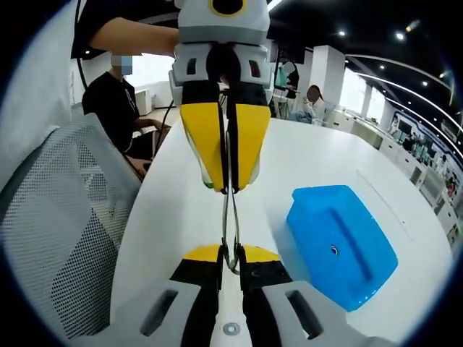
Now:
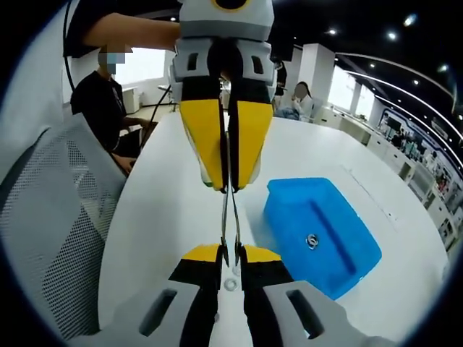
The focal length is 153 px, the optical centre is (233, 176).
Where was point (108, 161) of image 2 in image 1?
[121, 162]
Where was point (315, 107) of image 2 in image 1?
[328, 110]
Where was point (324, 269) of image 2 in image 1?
[344, 277]
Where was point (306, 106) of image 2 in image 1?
[318, 110]
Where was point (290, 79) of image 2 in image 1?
[302, 82]
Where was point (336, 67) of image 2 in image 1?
[346, 69]
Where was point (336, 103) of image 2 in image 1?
[347, 106]
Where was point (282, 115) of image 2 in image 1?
[295, 118]
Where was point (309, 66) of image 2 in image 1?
[321, 69]
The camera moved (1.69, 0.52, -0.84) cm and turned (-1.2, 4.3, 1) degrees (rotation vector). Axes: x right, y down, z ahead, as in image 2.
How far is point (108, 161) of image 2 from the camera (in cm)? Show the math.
In image 1: (121, 162)
Lens distortion: too large to triangulate
Depth ≈ 20.5 cm
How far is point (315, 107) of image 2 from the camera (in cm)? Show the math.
In image 1: (328, 110)
Lens distortion: too large to triangulate
Depth ≈ 204.0 cm
